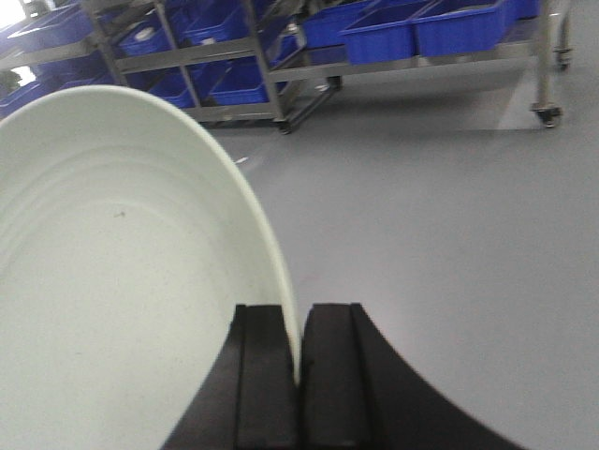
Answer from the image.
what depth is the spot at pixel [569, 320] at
Roughly 1.24 m.
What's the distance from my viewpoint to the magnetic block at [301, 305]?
This photo doesn't show any magnetic block.
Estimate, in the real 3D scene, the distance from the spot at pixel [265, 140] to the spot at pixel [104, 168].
Roughly 2.72 m.
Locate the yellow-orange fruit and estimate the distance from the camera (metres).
I'd need a view that shows the yellow-orange fruit, and this one doesn't.
